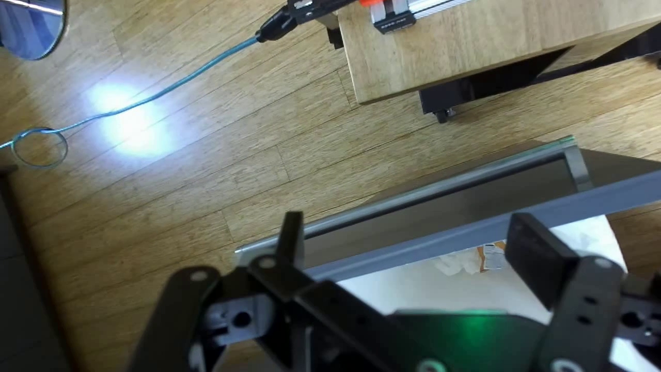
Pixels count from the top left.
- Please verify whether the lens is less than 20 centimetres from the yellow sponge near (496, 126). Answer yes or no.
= not in this picture
- In this picture, how far from the camera is pixel (178, 222) (cm)? Number only.
= 155.7
- Locate a wooden board and estimate the distance from the camera (cm).
= (465, 46), 38.9 centimetres
